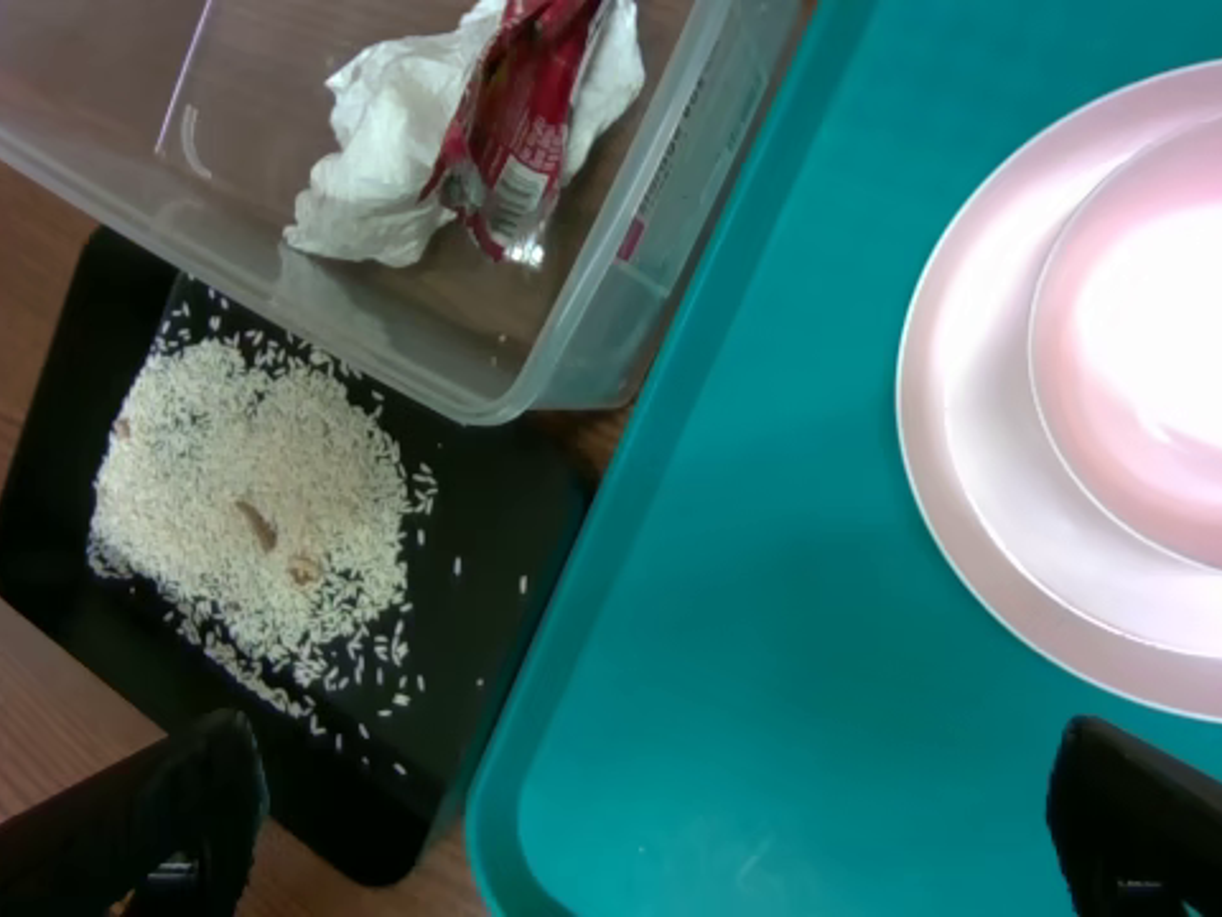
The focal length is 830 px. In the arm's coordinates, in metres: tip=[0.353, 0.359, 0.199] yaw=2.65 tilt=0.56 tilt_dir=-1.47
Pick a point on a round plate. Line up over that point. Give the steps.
Round plate: at (1215, 645)
Where the gripper would land: (847, 574)
Error right in the image ≈ 0.106 m
Error up in the image ≈ -0.016 m
Image right, in the arm's axes = (cos(yaw), sin(yaw)) = (cos(2.65), sin(2.65)) = (-0.882, 0.472)
Image up, in the arm's axes = (-sin(yaw), cos(yaw)) = (-0.472, -0.882)
Move = error right × image right + error up × image up = 0.106 × (-0.882, 0.472) + (-0.016) × (-0.472, -0.882) = (-0.086, 0.064) m
Goal = tip + move = (0.353, 0.359) + (-0.086, 0.064) = (0.267, 0.423) m
Length of the move = √((-0.086)² + 0.064²) = 0.107 m
Already lined up (within 0.02 m)? 0.107 ≥ 0.02, so no
